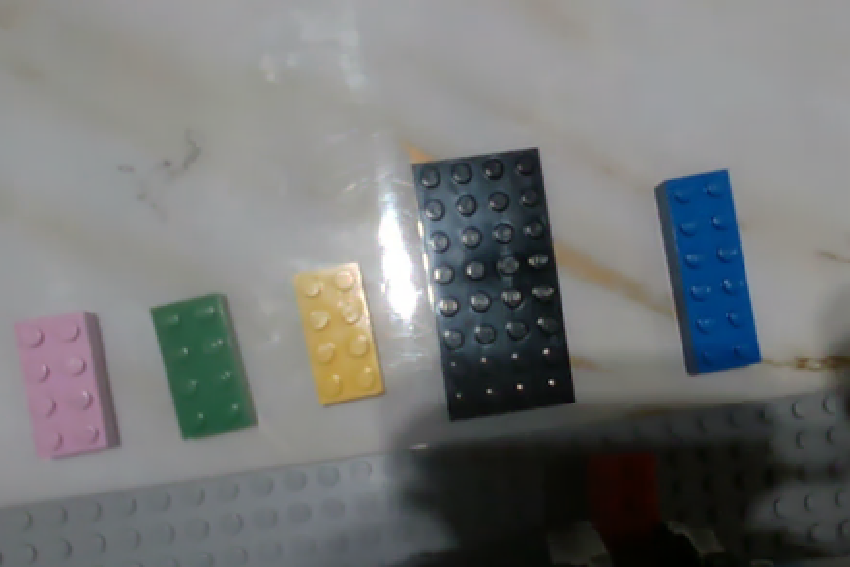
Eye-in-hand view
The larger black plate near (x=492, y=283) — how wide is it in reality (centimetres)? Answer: Roughly 3.1 cm.
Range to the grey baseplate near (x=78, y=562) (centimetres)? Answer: Roughly 21.1 cm.
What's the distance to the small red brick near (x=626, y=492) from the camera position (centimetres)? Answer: Roughly 21.3 cm.
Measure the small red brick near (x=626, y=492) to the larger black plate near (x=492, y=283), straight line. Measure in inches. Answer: Roughly 2.4 in.
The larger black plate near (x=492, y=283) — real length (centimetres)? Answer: Roughly 6.4 cm.
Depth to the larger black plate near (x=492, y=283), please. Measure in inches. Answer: Roughly 8.5 in.
